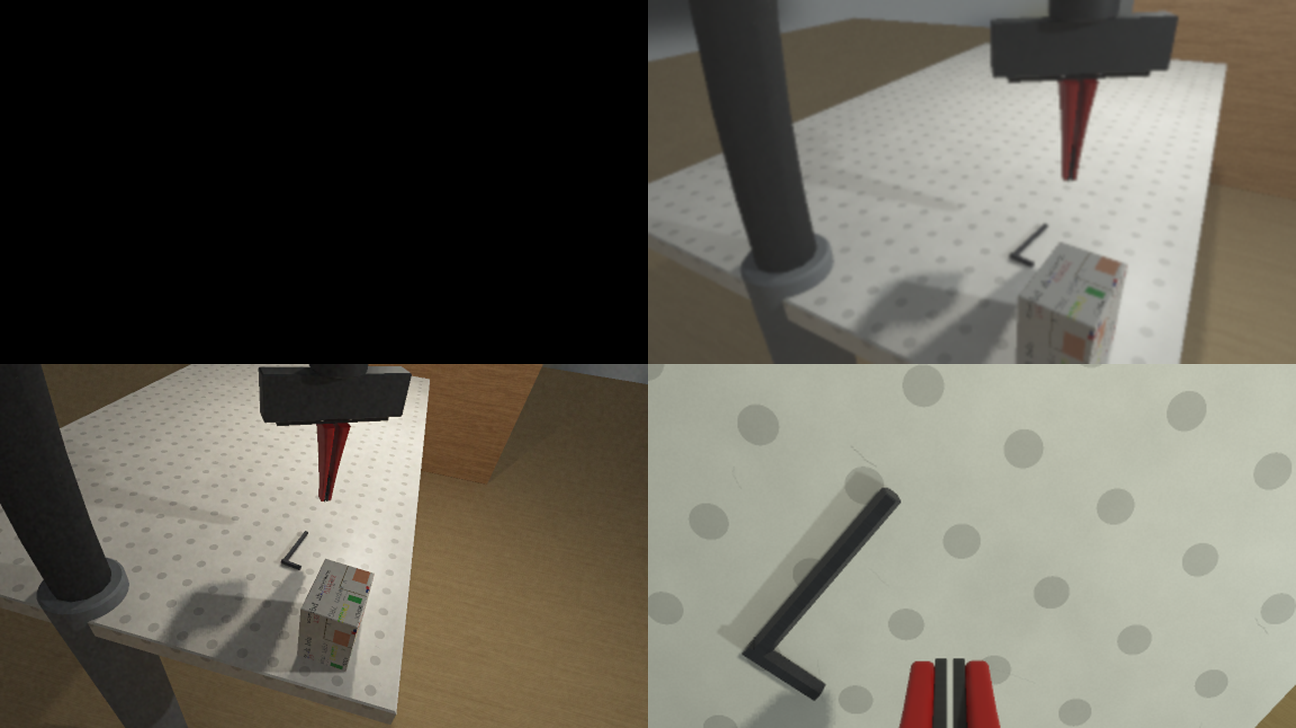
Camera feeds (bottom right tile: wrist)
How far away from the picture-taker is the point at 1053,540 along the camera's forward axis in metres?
0.184

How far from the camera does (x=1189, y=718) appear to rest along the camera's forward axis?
214mm

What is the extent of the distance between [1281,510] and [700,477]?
0.602ft

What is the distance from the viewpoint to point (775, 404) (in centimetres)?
16.4

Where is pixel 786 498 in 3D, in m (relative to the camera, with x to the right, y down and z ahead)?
(-0.057, -0.015, 0.175)

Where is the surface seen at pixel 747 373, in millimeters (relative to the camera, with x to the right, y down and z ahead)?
(-65, -50, 160)

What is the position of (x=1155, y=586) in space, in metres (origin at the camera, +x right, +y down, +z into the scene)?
(0.062, 0.014, 0.193)

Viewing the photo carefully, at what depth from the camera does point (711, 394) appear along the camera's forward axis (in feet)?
0.532

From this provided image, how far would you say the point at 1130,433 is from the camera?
0.172m

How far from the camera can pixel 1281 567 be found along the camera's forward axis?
192 millimetres

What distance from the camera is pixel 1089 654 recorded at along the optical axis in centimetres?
20.2

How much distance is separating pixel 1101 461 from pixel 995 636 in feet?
0.226

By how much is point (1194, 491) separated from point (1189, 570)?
0.091 ft

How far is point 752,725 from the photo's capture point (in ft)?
0.678

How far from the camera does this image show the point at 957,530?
7.15 inches
